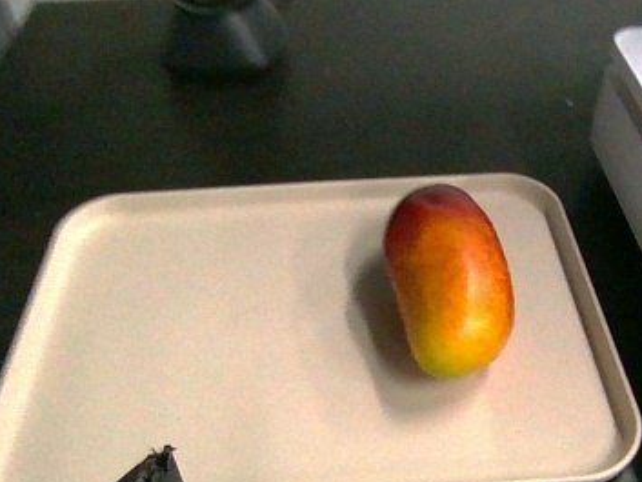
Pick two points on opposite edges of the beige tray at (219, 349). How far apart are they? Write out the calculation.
Physical size ≈ 30.1 cm
Endpoints: (6, 366), (602, 321)
Size in the image = √((602 − 6)² + (366 − 321)²) = 598 px
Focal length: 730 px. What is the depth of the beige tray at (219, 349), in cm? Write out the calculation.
Distance = focal length × physical size ÷ size in the image = 730 × 30.1 ÷ 598 = 36.7 cm
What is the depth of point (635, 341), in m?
0.381
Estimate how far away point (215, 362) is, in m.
0.375
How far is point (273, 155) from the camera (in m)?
0.504
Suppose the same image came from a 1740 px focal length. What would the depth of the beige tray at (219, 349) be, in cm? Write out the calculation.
Distance = focal length × physical size ÷ size in the image = 1740 × 30.1 ÷ 598 = 87.6 cm
